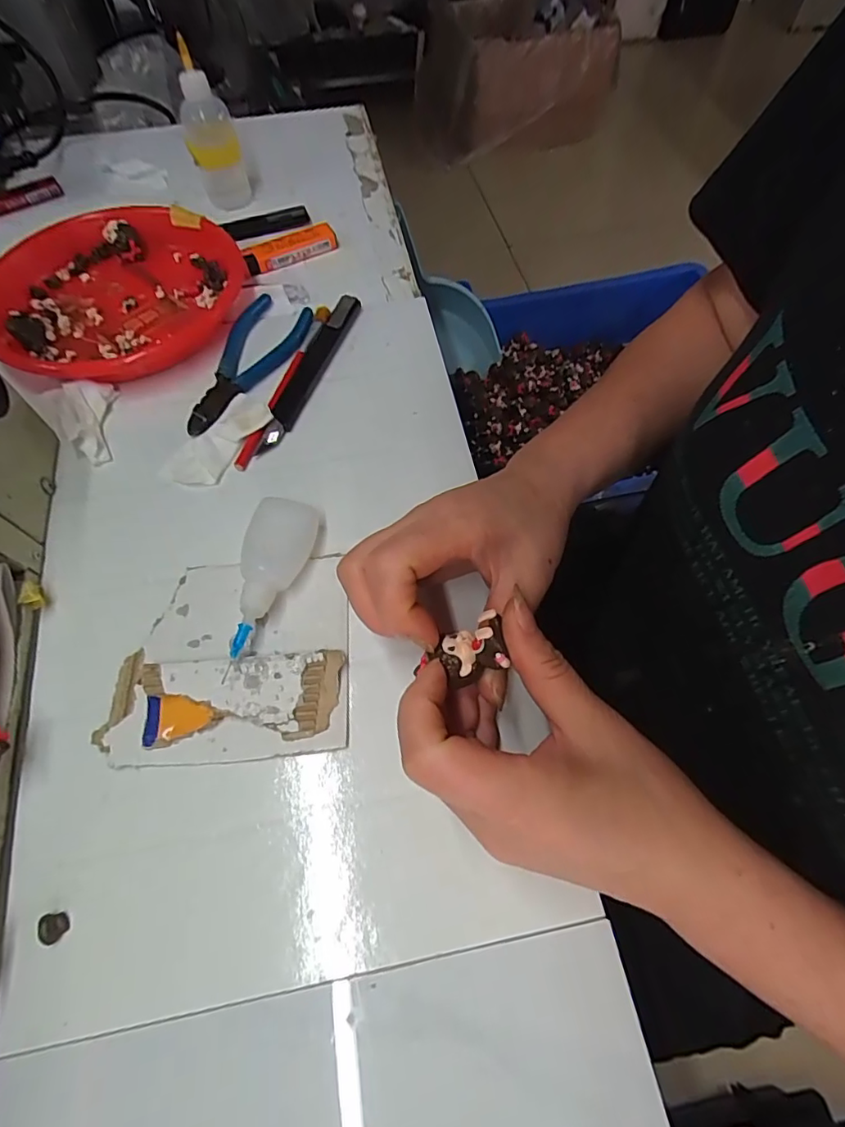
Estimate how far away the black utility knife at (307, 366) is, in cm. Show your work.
Opposite edges: (352, 296), (261, 453)
Real size across the view ~ 12.2 cm
Size in pixels = sqrt((352 - 261)**2 + (453 - 296)**2) = 181 px
Focal length ~ 520 px
Depth = focal length * real size / size in pixels = 520 * 12.2 / 181 = 35.0 cm
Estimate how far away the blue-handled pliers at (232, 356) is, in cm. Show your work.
Opposite edges: (308, 306), (189, 436)
Real size across the view ~ 12.0 cm
Size in pixels = sqrt((308 - 189)**2 + (436 - 306)**2) = 176 px
Depth = focal length * real size / size in pixels = 520 * 12.0 / 176 = 35.5 cm
